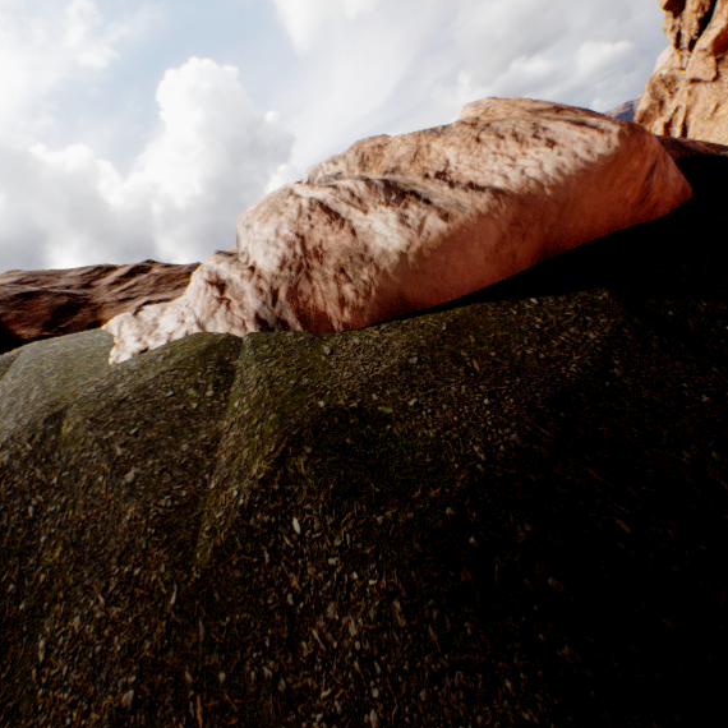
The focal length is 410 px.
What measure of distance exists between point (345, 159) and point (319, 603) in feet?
23.0

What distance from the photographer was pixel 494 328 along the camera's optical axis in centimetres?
378

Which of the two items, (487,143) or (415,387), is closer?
(415,387)

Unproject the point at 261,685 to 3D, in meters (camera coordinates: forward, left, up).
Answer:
(2.37, 0.60, -1.89)

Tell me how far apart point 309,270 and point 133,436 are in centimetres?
241

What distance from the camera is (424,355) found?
364 centimetres

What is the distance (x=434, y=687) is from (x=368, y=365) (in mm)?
2323

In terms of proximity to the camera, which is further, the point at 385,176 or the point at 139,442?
the point at 385,176

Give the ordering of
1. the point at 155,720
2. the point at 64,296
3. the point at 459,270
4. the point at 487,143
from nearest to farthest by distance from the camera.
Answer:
the point at 155,720, the point at 459,270, the point at 487,143, the point at 64,296

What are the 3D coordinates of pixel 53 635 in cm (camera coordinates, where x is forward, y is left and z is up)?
(293, 219, -192)

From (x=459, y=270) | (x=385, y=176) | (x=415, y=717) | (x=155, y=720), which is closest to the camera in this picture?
(x=415, y=717)

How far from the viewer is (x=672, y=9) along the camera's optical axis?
102ft

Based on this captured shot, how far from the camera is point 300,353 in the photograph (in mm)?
4007

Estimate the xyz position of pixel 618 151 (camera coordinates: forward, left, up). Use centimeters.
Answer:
(451, -285, 237)

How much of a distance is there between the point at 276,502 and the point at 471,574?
4.59 feet

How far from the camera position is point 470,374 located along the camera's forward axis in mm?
3430

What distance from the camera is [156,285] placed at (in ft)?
26.2

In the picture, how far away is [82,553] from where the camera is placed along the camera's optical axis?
3.19 meters

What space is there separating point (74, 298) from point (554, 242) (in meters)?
7.90

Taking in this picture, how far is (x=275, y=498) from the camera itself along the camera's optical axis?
293cm

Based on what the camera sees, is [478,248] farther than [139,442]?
Yes

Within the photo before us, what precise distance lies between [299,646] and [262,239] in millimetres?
4339

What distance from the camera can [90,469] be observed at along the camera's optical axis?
141 inches
